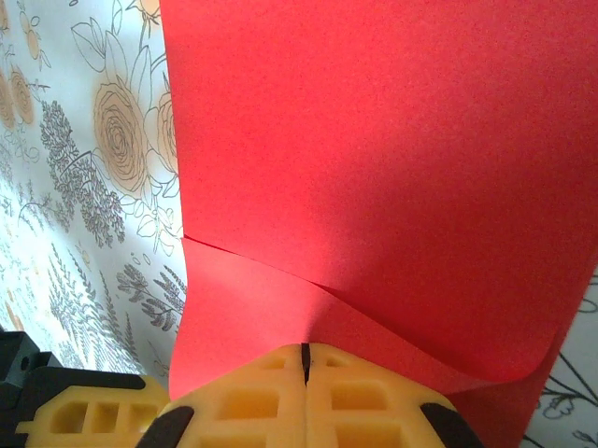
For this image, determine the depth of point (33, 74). approx. 6.7 in
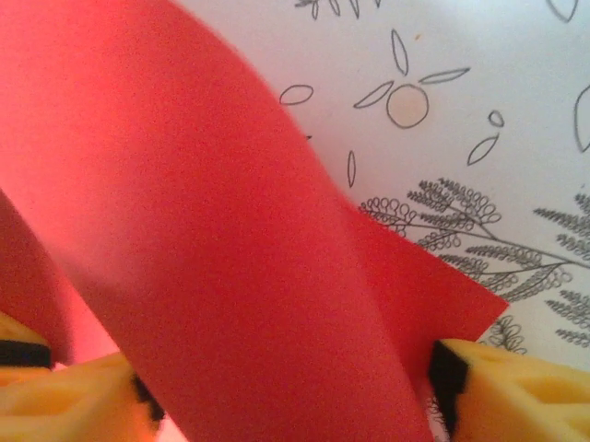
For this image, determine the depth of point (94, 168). approx. 2.9 in
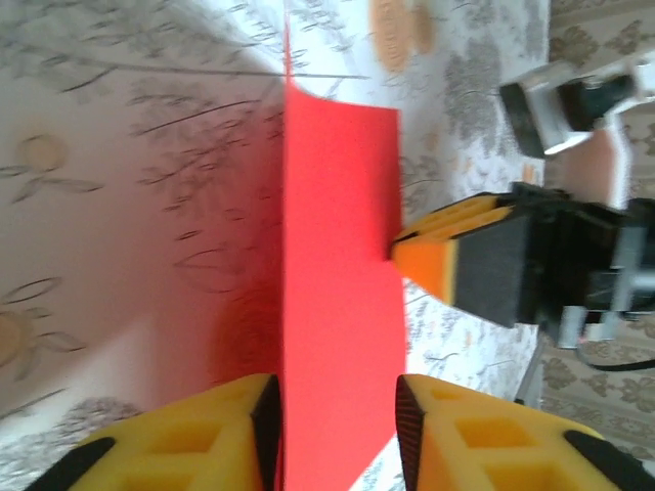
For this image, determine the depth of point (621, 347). approx. 26.2 in
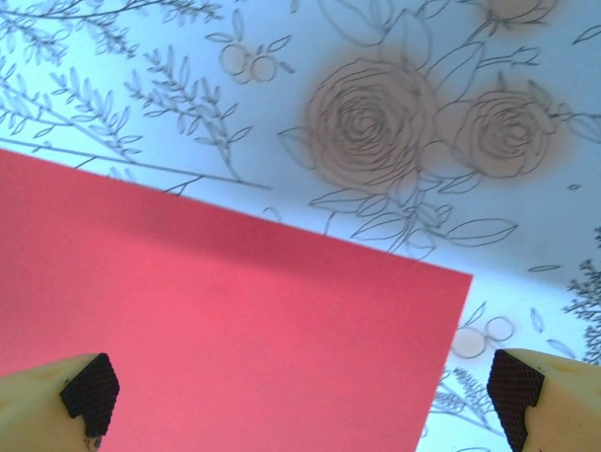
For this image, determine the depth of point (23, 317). approx. 5.8 in
